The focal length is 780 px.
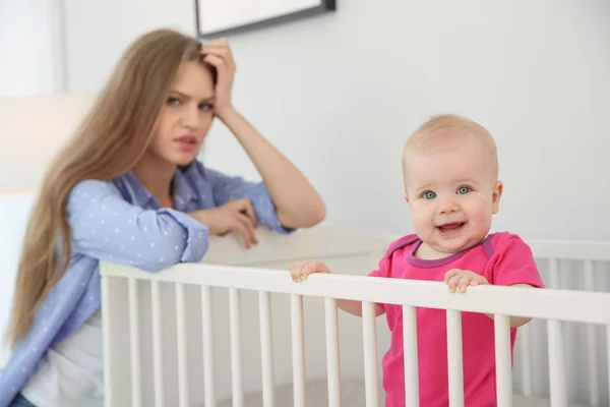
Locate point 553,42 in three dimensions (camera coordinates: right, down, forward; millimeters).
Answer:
(401, -260, 1255)

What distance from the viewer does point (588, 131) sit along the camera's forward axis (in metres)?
1.22

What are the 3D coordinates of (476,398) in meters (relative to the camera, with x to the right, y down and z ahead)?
(0.19, 0.21, 0.85)

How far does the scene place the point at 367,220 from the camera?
63.1 inches

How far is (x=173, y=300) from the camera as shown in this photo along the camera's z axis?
47.9 inches

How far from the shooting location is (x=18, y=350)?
1.25m

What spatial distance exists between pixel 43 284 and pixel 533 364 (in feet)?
2.63

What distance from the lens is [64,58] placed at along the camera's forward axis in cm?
254

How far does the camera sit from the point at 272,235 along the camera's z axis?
4.37ft

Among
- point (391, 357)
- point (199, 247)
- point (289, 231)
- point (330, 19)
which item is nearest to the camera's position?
point (391, 357)

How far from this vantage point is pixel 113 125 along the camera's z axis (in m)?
1.28

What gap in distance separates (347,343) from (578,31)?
25.6 inches

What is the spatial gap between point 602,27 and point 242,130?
2.01 feet

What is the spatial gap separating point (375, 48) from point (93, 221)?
2.26ft

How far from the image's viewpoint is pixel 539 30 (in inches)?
50.1

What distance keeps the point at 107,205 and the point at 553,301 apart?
73 centimetres

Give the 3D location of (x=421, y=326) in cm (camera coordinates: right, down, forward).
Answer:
(13, 14, 88)

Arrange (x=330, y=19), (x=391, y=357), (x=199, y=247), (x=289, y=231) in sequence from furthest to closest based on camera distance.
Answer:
(x=330, y=19) → (x=289, y=231) → (x=199, y=247) → (x=391, y=357)

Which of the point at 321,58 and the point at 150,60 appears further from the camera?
the point at 321,58

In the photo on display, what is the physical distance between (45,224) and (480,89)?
2.51 feet

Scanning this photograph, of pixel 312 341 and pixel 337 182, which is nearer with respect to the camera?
pixel 312 341

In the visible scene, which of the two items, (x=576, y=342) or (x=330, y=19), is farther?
(x=330, y=19)

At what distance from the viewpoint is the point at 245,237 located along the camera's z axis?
50.3 inches
